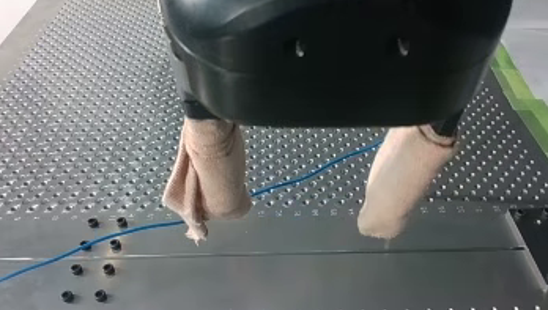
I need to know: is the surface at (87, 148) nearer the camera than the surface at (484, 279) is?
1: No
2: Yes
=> 1
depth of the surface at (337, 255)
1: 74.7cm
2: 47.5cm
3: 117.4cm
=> 2
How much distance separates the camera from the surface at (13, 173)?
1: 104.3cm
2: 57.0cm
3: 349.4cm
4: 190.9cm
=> 2
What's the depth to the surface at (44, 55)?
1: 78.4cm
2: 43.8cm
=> 1
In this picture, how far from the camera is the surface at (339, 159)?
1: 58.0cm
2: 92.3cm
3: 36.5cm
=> 1
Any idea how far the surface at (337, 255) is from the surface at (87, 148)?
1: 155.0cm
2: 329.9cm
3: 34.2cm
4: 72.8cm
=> 3
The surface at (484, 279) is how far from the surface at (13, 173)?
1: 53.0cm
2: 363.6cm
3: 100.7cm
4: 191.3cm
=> 1
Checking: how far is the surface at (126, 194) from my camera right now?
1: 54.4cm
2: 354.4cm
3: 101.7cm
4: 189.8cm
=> 1
